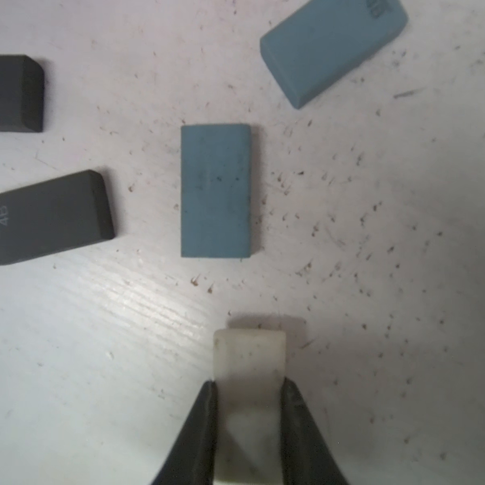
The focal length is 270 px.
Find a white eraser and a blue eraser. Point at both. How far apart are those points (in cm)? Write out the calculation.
White eraser: pixel (250, 352), depth ≈ 9.3 cm
Blue eraser: pixel (215, 188), depth ≈ 9.5 cm
Gap in the image plane ≈ 5.4 cm
Depth gap = 9.5 - 9.3 = 0.2 cm
Distance = √(gap in the image plane² + depth gap²) = √(5.4² + 0.2²) = 5.4 cm
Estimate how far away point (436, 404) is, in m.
0.10
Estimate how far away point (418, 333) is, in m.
0.10
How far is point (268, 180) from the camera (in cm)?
10.4
